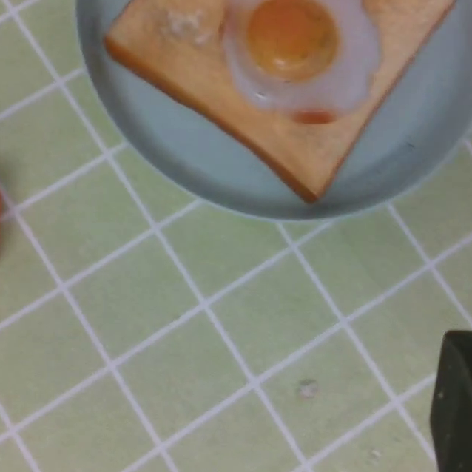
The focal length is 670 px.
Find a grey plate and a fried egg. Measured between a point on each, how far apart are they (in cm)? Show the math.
Grey plate: at (430, 110), depth ≈ 31.2 cm
Fried egg: at (298, 32), depth ≈ 29.1 cm
Offset in the image plane ≈ 7.1 cm
Depth offset = 31.2 - 29.1 = 2.1 cm
Total distance = √(offset in the image plane² + depth offset²) = √(7.1² + 2.1²) = 7.4 cm
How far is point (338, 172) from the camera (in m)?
0.31
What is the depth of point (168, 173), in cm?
28.8
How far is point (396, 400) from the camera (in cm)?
29.4
